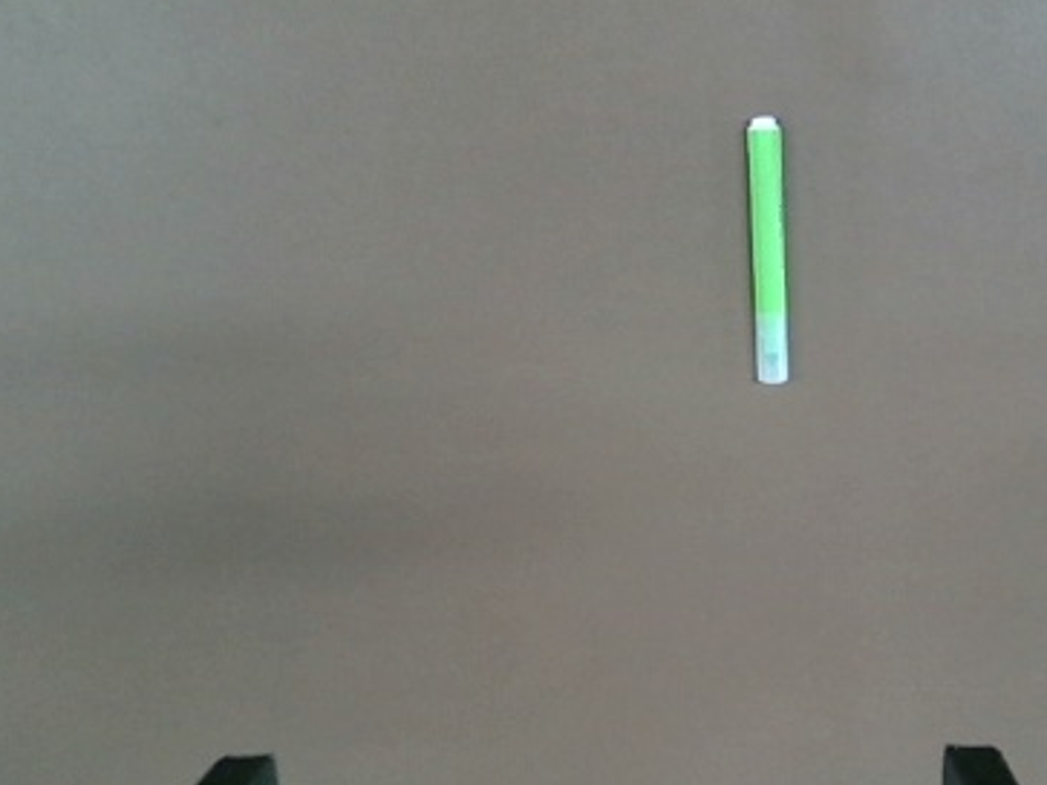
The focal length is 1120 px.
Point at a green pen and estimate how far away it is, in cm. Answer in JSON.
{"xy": [765, 131], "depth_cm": 54.4}
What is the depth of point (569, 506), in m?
0.586
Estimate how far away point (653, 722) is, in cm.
61.2
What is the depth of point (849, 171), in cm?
55.8
